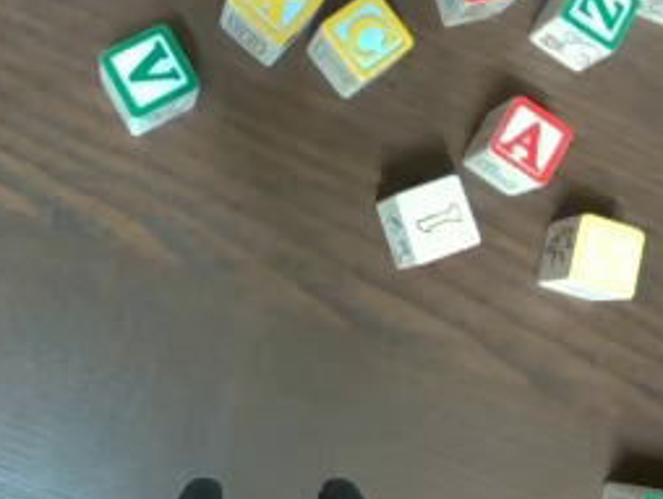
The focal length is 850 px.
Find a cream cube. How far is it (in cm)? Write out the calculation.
Pixel: (596, 249)
Edge pixels: (543, 248), (638, 266)
Span in the image = √((638 − 543)² + (266 − 248)²) = 97 px
Physical span ≈ 3.9 cm
Distance from the camera = focal length × physical span / span in the image = 850 × 3.9 / 97 = 34.2 cm
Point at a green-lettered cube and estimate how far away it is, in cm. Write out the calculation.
Pixel: (147, 79)
Edge pixels: (129, 39), (168, 118)
Span in the image = √((168 − 129)² + (118 − 39)²) = 88 px
Physical span ≈ 3.5 cm
Distance from the camera = focal length × physical span / span in the image = 850 × 3.5 / 88 = 33.8 cm
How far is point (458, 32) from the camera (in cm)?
39.0
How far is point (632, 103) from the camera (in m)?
0.400
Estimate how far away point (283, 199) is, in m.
0.369
